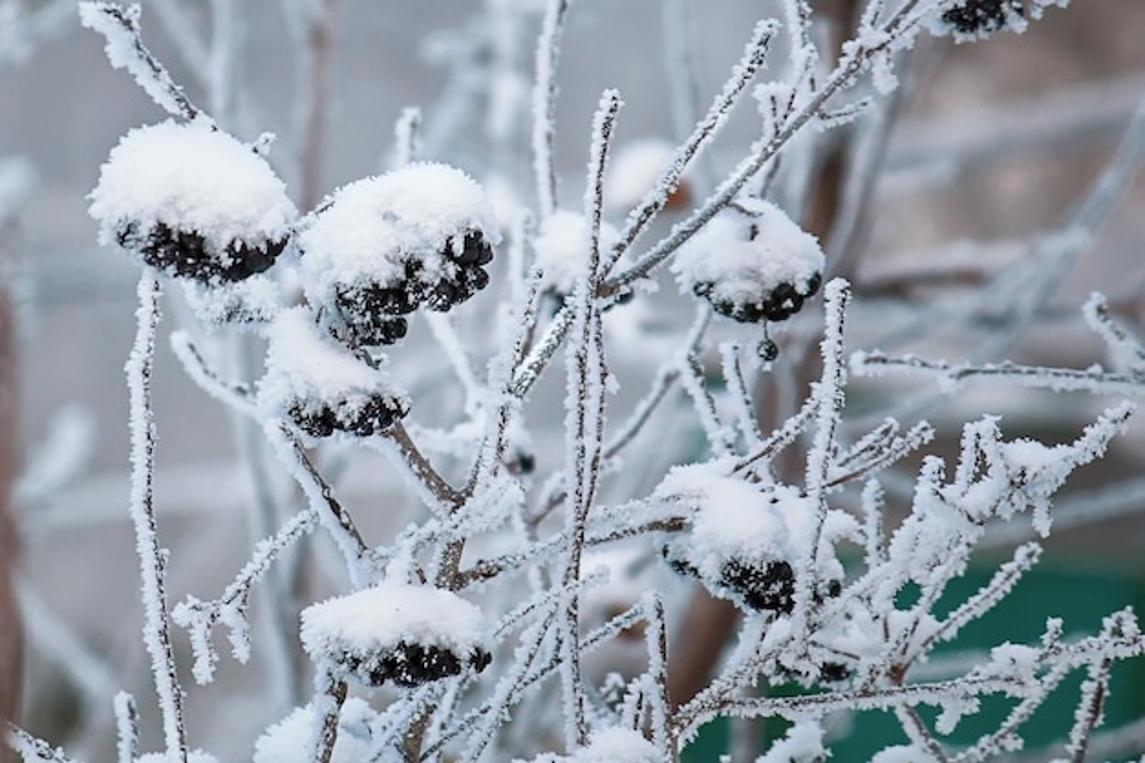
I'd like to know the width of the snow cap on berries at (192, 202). 5.3 centimeters.
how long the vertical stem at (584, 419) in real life 18.7 centimeters.
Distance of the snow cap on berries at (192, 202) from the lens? 53.5 centimeters.
